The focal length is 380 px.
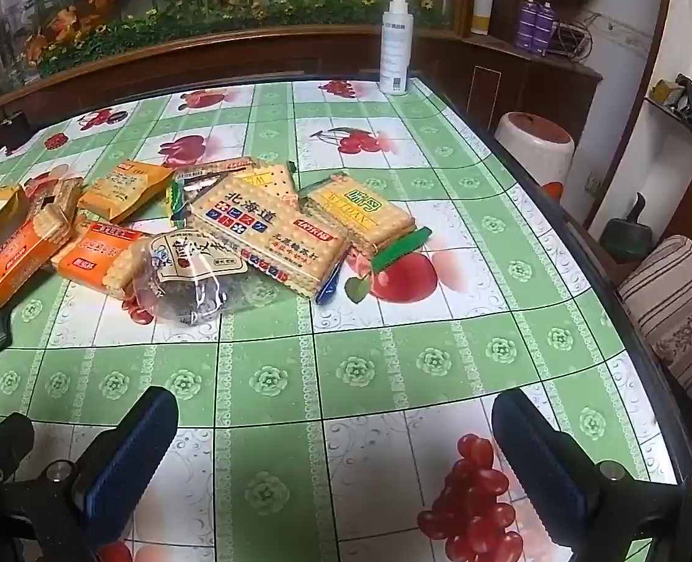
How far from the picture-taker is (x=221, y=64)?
3.374ft

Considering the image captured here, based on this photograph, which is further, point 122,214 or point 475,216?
point 475,216

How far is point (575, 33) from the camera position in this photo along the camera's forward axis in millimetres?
1036

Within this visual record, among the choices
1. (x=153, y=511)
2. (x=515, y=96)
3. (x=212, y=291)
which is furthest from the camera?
(x=515, y=96)

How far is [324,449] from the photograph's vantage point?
7.24 inches

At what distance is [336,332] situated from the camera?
23.5 centimetres

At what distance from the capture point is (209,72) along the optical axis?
1037 millimetres

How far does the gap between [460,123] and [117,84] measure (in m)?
1.140

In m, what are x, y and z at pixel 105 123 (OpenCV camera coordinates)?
(-0.376, -0.249, 0.470)

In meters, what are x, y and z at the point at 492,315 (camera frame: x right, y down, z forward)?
(0.102, 0.024, 0.249)

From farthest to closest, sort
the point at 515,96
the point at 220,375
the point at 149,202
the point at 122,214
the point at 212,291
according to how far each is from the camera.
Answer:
1. the point at 515,96
2. the point at 149,202
3. the point at 122,214
4. the point at 212,291
5. the point at 220,375

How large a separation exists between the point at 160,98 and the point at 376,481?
2.019ft

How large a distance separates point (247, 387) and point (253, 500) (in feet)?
0.218

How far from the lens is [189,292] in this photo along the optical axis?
225mm

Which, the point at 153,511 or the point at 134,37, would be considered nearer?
the point at 153,511

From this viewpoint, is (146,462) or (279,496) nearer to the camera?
(146,462)

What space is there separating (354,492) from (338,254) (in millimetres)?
153

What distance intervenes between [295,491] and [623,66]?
5.298ft

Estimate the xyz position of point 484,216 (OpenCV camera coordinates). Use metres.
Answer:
(0.126, -0.058, 0.325)

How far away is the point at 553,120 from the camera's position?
122.4cm

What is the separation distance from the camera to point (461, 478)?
0.174 meters

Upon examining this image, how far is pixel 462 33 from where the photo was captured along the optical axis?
43.33 inches

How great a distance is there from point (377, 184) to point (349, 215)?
0.081m
